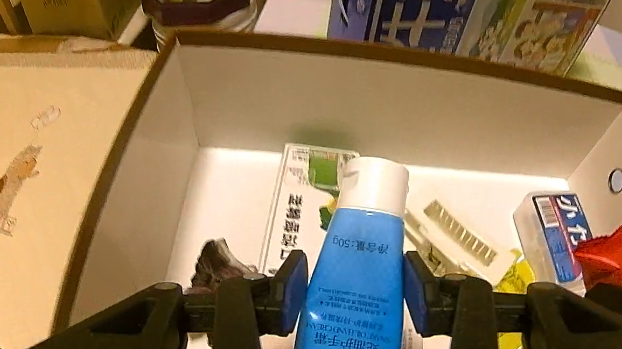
- Turn this picture upside down. Is the white cap at (373, 183) then on the left or right of the red candy packet at (615, 258)?
- right
- If the red candy packet at (615, 258) were turned to face away from the white cap at (373, 183), which way would it face in the image, left or right?
- right
